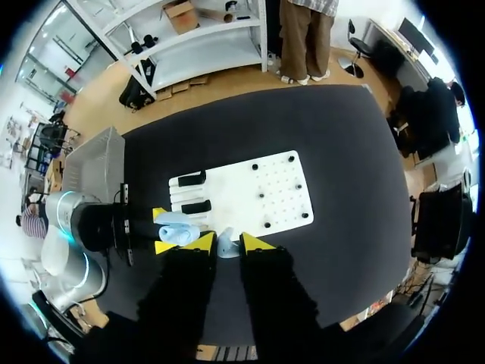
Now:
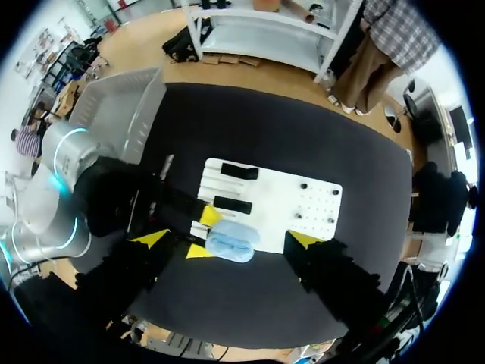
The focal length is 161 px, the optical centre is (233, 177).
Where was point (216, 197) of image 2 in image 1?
[182, 206]
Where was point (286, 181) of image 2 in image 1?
[237, 170]
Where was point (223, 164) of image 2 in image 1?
[179, 179]
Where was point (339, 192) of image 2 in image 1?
[294, 157]
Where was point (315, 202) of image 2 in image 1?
[274, 176]
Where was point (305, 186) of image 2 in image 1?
[256, 166]
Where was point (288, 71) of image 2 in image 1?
[235, 74]
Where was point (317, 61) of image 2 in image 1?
[256, 52]
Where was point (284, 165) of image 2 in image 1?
[231, 158]
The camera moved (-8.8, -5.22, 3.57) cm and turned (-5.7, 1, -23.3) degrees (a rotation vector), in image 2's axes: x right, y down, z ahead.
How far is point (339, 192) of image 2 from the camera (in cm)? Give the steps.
Match in image 1: (294, 157)
Lens distortion: too large to triangulate
Depth by eye ≈ 28.3 cm
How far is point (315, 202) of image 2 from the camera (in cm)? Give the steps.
Match in image 1: (274, 176)
Lens distortion: too large to triangulate
Depth by eye ≈ 29.2 cm
